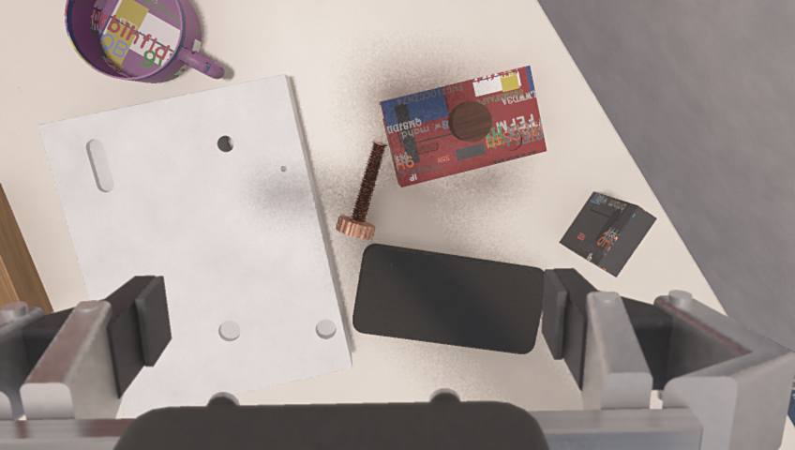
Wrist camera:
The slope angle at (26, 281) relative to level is 90°.
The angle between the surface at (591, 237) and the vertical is 0°.
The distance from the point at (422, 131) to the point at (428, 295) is 5.1 in.
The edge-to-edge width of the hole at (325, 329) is 0.6 in.
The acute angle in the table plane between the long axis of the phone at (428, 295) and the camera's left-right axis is 10°.
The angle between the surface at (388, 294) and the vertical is 90°.
